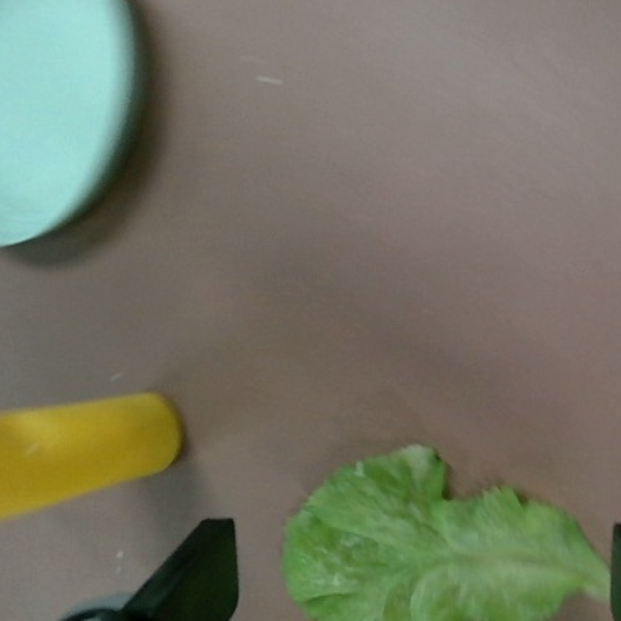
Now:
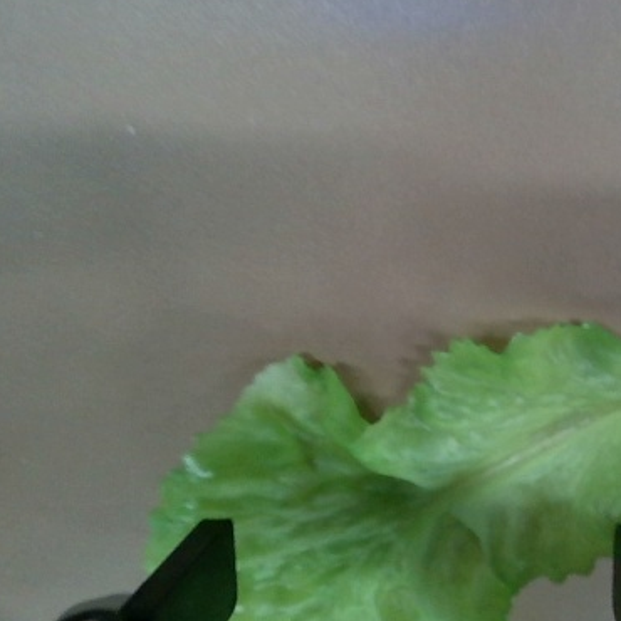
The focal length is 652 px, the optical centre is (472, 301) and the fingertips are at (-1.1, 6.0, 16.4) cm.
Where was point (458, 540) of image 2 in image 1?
[449, 585]
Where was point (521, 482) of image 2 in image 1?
[495, 574]
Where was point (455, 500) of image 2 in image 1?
[459, 564]
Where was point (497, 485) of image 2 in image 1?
[484, 569]
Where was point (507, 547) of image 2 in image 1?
[471, 602]
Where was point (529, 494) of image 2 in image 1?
[496, 582]
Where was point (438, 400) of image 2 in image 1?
[482, 509]
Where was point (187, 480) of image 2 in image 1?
[353, 472]
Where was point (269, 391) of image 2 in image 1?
[410, 456]
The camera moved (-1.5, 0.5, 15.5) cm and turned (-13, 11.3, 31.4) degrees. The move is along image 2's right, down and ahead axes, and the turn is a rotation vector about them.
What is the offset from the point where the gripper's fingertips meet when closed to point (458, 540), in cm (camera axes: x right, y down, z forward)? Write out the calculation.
Match in image 1: (449, 585)
Lens distortion: small
With the camera's turn undone = (449, 585) rotated by (13, -11.3, -31.4) degrees = (435, 436)
Disparity in y = 436 − 540 = -104 px
Pixels from centre = 436 − 301 = 135 px
Depth = (focal length × move down − pixels from centre × move ahead) ÷ disparity = (652 × 0.5 − 135 × 15.5) ÷ (-104) = (326 − 2092.5) ÷ (-104) = -1766.5 ÷ (-104) = 17.0 cm
Right of the camera = (x − centre x) × depth ÷ focal length = (458 − 472) × 17.0 ÷ 652 = -0.4 cm
Down from the camera = (y − centre y) × depth ÷ focal length = (540 − 301) × 17.0 ÷ 652 = 6.2 cm
Offset = (right, down, depth) − fingertips = (-0.4, 6.2, 17.0) − (-1.1, 6.0, 16.4) = (0.7, 0.2, 0.6) cm
Would the fingertips close on that exact spot? yes
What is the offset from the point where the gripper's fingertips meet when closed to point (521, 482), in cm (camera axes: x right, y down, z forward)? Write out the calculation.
Match in image 1: (495, 574)
Lens distortion: small
With the camera's turn undone = (495, 574) rotated by (13, -11.3, -31.4) degrees = (466, 404)
Disparity in y = 404 − 482 = -78 px
Pixels from centre = 404 − 301 = 103 px
Depth = (focal length × move down − pixels from centre × move ahead) ÷ disparity = (652 × 0.5 − 103 × 15.5) ÷ (-78) = (326 − 1596.5) ÷ (-78) = -1270.5 ÷ (-78) = 16.3 cm
Right of the camera = (x − centre x) × depth ÷ focal length = (521 − 472) × 16.3 ÷ 652 = 1.2 cm
Down from the camera = (y − centre y) × depth ÷ focal length = (482 − 301) × 16.3 ÷ 652 = 4.5 cm
Offset = (right, down, depth) − fingertips = (1.2, 4.5, 16.3) − (-1.1, 6.0, 16.4) = (2.3, -1.5, -0.1) cm
Would the fingertips close on that exact spot? maybe
